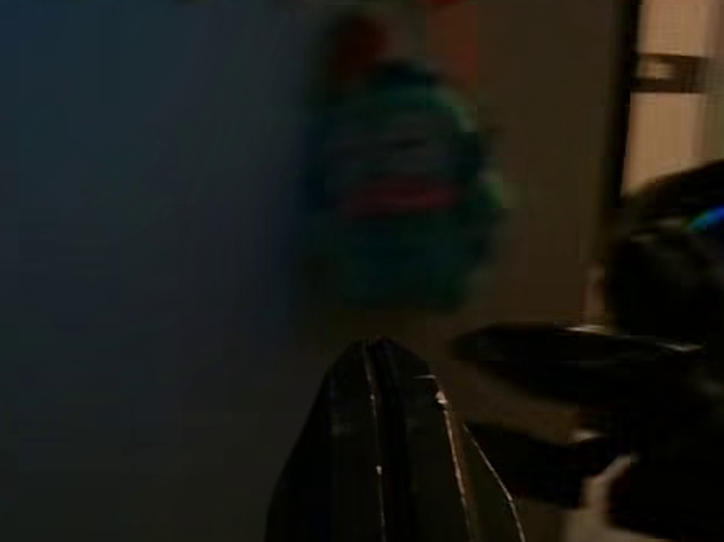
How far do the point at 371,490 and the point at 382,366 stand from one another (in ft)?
0.078

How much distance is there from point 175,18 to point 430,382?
0.215m

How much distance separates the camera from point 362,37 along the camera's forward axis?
0.307 meters

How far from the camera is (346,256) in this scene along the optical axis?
308 mm

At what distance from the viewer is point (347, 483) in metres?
0.074

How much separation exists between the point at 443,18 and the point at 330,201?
11.9 centimetres

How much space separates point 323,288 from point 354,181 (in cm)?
5.6

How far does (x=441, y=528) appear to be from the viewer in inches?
2.73

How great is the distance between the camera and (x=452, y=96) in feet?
0.987

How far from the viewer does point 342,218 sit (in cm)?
30.4

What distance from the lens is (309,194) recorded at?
30.4 cm

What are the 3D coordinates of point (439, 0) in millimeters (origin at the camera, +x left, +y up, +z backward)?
(-40, 141, -333)

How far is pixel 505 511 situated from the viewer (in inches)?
2.97

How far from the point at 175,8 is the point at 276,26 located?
1.84 inches

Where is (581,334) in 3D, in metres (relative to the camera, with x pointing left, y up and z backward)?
(-0.074, -0.021, -0.217)

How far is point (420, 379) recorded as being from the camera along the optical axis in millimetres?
91

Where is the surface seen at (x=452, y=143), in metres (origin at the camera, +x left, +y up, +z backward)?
(-0.041, 0.059, -0.298)
